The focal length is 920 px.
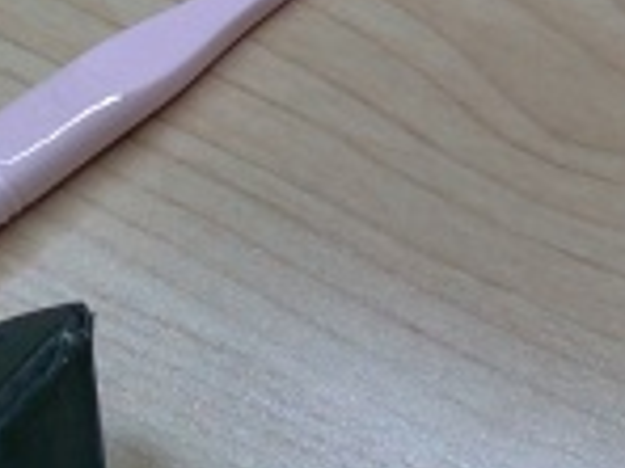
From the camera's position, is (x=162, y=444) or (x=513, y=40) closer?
(x=162, y=444)

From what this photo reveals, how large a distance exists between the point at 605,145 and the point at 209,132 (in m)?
0.055

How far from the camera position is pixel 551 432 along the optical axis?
0.103m

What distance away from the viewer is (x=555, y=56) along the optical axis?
0.133m

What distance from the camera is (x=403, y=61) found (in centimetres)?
13.5

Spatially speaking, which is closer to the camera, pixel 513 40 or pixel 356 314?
pixel 356 314

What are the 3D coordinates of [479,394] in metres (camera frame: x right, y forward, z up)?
(0.020, 0.106, -0.019)

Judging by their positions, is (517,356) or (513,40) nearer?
(517,356)

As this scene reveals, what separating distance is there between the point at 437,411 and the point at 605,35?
6.5 centimetres

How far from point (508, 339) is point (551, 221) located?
0.018 m

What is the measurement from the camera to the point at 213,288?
11.7cm

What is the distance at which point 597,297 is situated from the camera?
0.367 feet

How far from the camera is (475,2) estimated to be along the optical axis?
140 millimetres

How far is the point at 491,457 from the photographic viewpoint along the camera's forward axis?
10.2cm

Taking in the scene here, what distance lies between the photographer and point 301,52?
0.449ft

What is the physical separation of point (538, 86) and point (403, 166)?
0.024 metres

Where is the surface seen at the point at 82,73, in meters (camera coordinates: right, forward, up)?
(-0.031, 0.132, 0.022)

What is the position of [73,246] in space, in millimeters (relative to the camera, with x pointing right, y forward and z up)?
(-31, 122, -2)

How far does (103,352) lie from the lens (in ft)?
0.372

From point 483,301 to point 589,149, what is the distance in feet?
0.092
